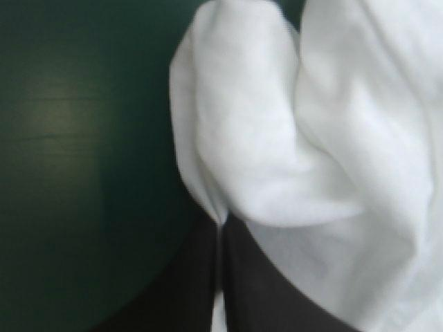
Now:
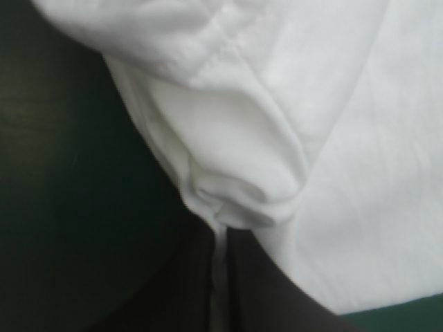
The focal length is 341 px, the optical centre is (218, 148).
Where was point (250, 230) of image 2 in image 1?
on the gripper
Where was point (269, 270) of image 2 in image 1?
on the gripper
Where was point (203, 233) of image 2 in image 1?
on the gripper
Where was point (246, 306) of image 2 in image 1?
on the gripper
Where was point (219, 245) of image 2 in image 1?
on the gripper
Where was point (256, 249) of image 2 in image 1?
on the gripper
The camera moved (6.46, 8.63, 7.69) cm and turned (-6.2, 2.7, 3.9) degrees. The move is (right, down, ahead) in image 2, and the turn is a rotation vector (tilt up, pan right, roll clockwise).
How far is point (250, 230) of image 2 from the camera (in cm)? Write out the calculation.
Same point in image 1: it moves with the camera, so can't triangulate
Estimated depth ≈ 10.4 cm
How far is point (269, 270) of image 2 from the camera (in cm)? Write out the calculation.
Same point in image 1: it moves with the camera, so can't triangulate
Estimated depth ≈ 8.2 cm
